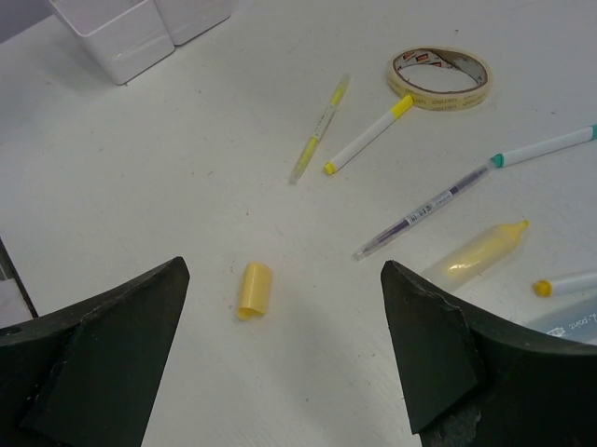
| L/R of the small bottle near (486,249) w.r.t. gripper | Right |
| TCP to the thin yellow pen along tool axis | 20.6 cm |
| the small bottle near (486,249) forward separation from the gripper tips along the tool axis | 8.7 cm |
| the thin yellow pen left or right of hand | Right |
